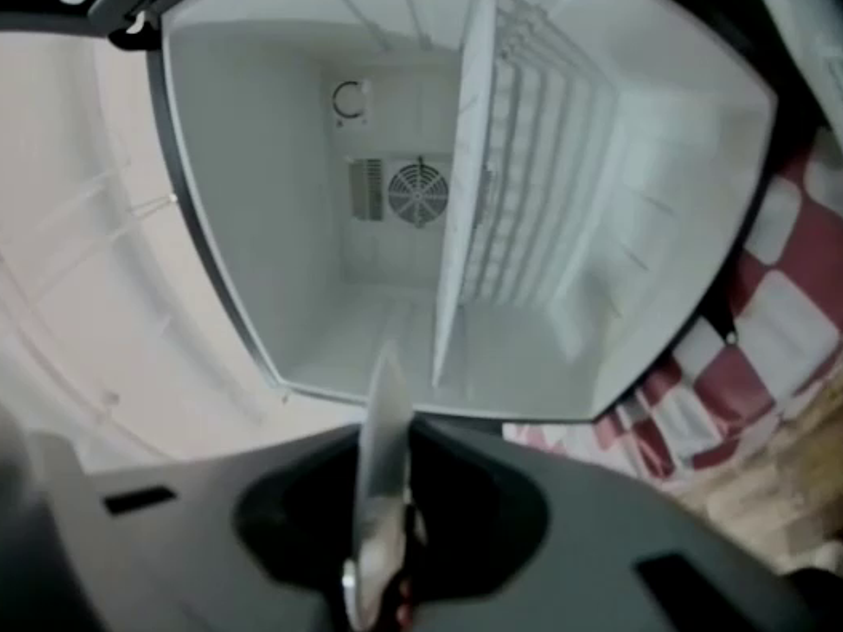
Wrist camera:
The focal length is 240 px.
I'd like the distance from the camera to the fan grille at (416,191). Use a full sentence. Along the camera's viewing axis, the fan grille at (416,191) is 0.298 meters out.
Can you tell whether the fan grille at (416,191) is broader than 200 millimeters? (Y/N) N
